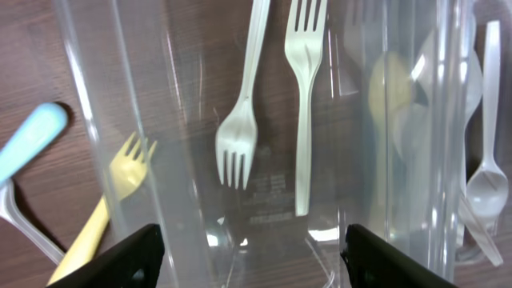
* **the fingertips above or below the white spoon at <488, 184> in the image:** Below
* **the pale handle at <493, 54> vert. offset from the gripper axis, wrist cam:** Up: 4.9 centimeters
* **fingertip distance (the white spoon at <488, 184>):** 21.1 centimeters
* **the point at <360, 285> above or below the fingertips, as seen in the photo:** Below
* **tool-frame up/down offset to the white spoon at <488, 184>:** Down: 4.4 centimeters
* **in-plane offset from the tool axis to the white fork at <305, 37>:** Right: 3.5 centimeters / up: 6.0 centimeters
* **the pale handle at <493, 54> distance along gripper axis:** 12.3 centimeters
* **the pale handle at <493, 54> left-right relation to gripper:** Right
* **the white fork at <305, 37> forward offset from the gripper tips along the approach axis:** 12.6 centimeters
